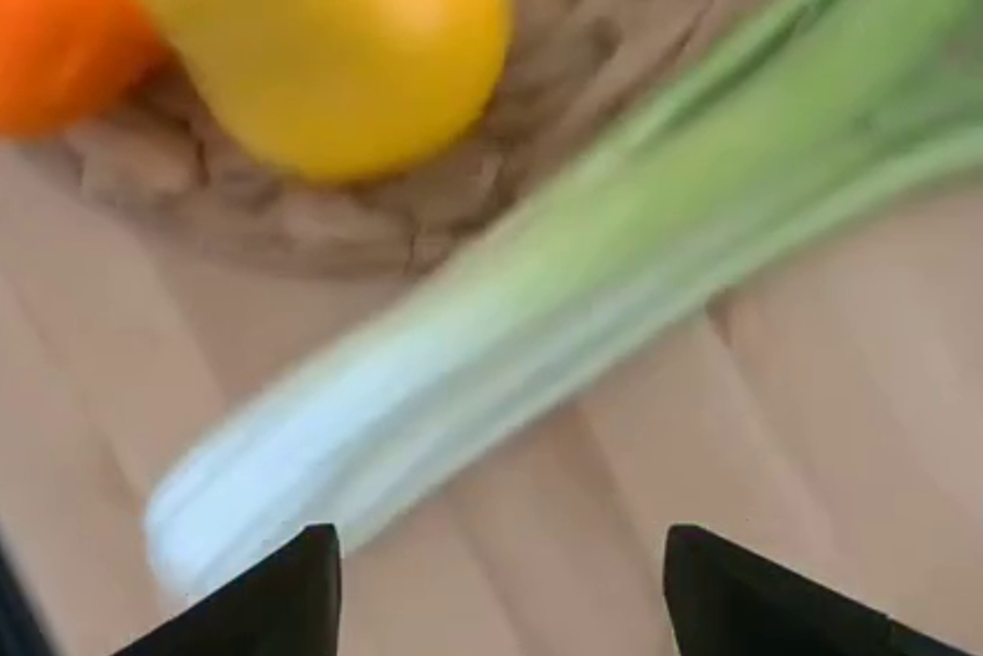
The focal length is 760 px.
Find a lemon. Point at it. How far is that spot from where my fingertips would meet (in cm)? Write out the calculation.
Where the fingertips would meet: at (518, 550), depth ~ 10.9 cm
Lemon: at (342, 82), depth ~ 16.4 cm
Ahead = object depth - fingertip depth = 16.4 - 10.9 = 5.5 cm
Right of the fingertips ~ -3.3 cm
Down from the fingertips ~ -9.2 cm
Total distance = sqrt(ahead**2 + right**2 + down**2) = sqrt(5.5**2 + (-3.3)**2 + (-9.2)**2) = 11.2 cm
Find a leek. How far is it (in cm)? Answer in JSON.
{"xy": [858, 101], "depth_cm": 16.4}
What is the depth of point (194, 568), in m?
0.19
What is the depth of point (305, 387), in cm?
17.9
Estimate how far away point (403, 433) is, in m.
0.18
